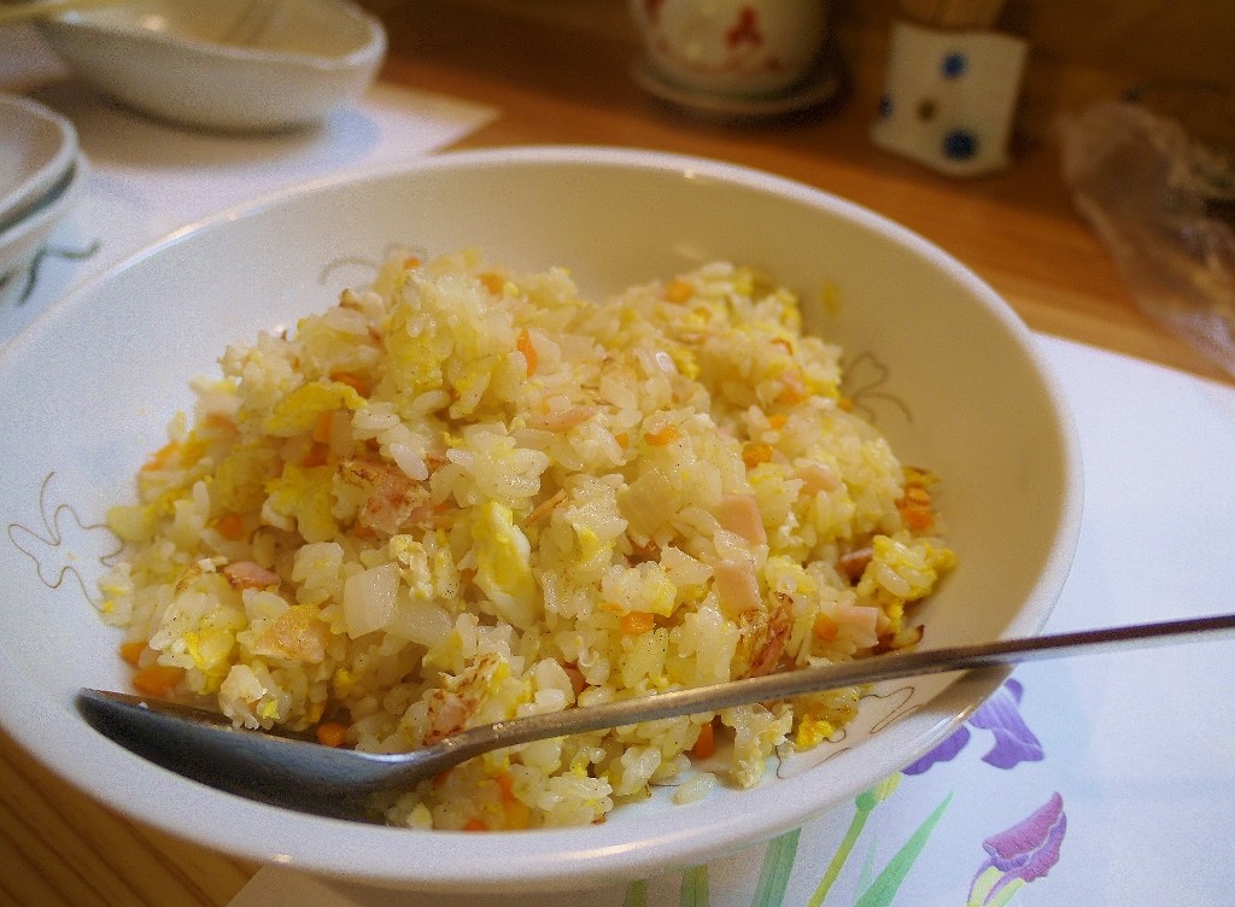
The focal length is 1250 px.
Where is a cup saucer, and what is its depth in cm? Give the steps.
Pixel: (739, 104)
Edges: (636, 82), (833, 97)
Span in pixels = sqrt((833 - 636)^2 + (97 - 82)^2) = 198 px
Actual span: about 9.6 cm
Distance from the camera = focal length * actual span / span in pixels = 1250 * 9.6 / 198 = 60.6 cm
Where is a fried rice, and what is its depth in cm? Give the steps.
Pixel: (525, 531)
Edges: (123, 555), (932, 518)
Span in pixels = sqrt((932 - 123)^2 + (555 - 518)^2) = 810 px
Actual span: about 20.4 cm
Distance from the camera = focal length * actual span / span in pixels = 1250 * 20.4 / 810 = 31.5 cm
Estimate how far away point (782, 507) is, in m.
0.324
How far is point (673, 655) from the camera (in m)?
0.300
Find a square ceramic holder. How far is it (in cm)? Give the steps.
Pixel: (949, 98)
Edges: (928, 165), (972, 31)
Span in pixels = sqrt((972 - 928)^2 + (165 - 31)^2) = 141 px
Actual span: about 6.4 cm
Distance from the camera = focal length * actual span / span in pixels = 1250 * 6.4 / 141 = 56.7 cm
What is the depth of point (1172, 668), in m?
0.334
